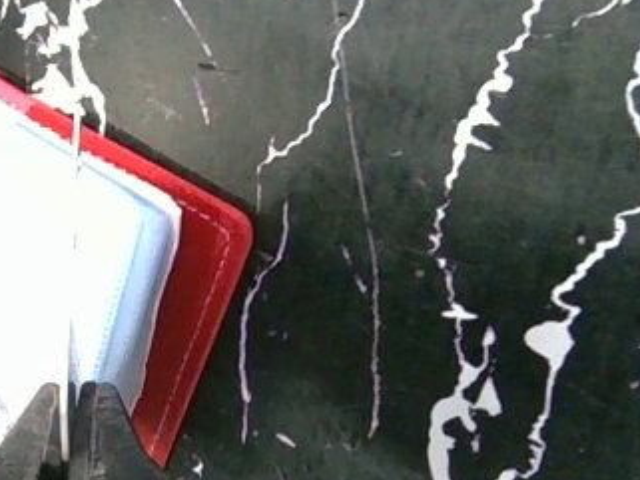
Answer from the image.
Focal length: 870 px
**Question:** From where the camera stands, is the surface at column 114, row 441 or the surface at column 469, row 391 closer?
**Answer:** Looks like the surface at column 114, row 441.

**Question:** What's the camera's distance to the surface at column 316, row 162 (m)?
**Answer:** Roughly 0.163 meters.

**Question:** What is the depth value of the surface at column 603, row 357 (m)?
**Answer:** About 0.150 meters.

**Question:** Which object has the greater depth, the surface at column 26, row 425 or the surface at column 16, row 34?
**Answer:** The surface at column 16, row 34 is the farther one.

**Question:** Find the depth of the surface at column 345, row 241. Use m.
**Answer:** Approximately 0.164 meters.

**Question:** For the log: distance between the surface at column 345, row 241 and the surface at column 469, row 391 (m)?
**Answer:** Roughly 0.034 meters in a straight line.

